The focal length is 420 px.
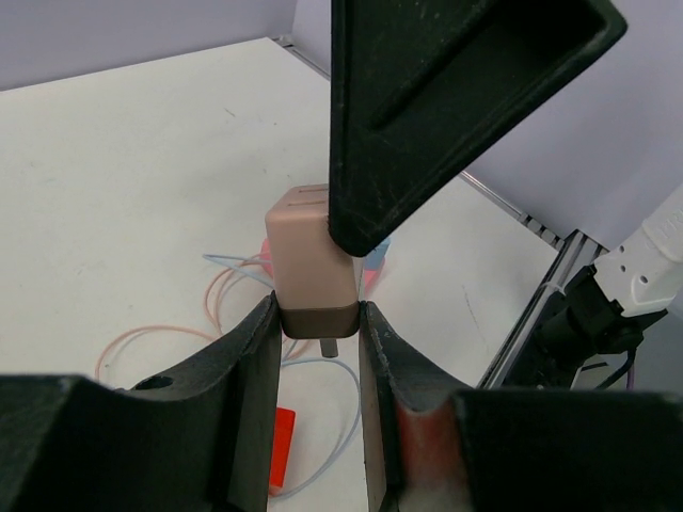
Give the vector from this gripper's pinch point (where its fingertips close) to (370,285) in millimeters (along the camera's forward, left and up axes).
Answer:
(363, -44, -15)

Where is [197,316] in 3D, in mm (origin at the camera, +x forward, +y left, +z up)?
(436, 148, -60)

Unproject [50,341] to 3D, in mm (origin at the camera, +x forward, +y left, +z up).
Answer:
(378, 265, -76)

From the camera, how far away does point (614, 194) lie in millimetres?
673

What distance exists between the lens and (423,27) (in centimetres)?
9.4

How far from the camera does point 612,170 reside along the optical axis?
0.66 m

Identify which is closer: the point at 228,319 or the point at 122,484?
the point at 122,484

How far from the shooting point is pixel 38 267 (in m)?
0.42

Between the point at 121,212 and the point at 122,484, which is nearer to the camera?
the point at 122,484

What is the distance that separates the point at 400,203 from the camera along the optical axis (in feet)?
0.36

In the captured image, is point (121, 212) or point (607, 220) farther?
point (607, 220)

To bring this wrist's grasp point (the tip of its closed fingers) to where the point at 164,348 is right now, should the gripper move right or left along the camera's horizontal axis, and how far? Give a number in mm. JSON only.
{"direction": "left", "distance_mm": 165}

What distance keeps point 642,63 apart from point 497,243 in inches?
12.20

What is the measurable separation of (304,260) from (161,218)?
0.42 metres

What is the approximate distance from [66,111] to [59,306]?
309 mm

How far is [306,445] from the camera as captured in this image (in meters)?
0.05

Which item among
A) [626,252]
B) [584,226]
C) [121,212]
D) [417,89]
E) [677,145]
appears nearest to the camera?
[417,89]

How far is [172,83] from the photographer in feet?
2.17

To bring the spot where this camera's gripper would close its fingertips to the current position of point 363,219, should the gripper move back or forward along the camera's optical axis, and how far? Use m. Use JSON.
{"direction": "back", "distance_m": 0.036}

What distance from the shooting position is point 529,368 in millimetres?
508

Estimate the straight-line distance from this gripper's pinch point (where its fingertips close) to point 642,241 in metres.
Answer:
0.38

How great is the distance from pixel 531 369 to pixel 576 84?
435mm

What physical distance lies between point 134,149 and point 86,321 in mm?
259

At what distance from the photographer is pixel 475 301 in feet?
1.85

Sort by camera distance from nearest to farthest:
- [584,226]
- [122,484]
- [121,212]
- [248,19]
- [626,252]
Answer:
[122,484] → [626,252] → [121,212] → [584,226] → [248,19]

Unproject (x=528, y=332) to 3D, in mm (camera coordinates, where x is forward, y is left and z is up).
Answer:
(552, -251, -98)

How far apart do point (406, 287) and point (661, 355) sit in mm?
406
